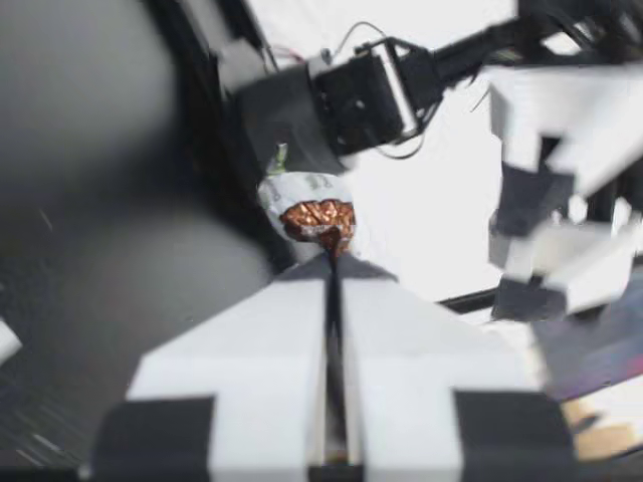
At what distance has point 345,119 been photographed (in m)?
0.595

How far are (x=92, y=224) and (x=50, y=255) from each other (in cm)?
4.4

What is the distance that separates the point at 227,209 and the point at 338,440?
26.7 cm

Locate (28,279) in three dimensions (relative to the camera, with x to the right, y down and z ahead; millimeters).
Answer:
(-162, 22, 331)

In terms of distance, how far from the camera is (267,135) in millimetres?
583

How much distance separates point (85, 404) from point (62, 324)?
0.147 feet

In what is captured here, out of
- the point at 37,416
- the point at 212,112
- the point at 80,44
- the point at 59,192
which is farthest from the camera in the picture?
the point at 212,112

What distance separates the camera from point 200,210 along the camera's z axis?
20.40 inches

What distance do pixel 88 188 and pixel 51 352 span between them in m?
0.112

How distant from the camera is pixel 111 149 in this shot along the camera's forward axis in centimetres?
43.1

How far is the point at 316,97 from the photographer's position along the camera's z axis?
0.581m

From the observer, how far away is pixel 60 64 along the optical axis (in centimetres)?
41.1

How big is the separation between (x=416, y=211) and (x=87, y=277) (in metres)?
0.610

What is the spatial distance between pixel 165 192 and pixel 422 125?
0.804 feet

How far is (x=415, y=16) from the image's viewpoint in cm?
102.5

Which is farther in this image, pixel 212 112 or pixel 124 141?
pixel 212 112

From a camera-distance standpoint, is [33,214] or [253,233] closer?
[33,214]

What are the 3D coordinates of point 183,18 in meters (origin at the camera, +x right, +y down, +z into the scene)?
(-0.140, -0.194, 0.567)

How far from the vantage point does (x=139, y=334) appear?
40.2 centimetres

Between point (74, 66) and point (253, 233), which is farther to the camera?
point (253, 233)

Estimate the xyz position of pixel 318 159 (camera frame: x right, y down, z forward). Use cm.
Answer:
(-2.1, -7.2, 58.7)

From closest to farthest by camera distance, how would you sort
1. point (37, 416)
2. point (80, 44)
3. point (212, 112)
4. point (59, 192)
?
point (37, 416)
point (59, 192)
point (80, 44)
point (212, 112)

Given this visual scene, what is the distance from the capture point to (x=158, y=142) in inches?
19.24
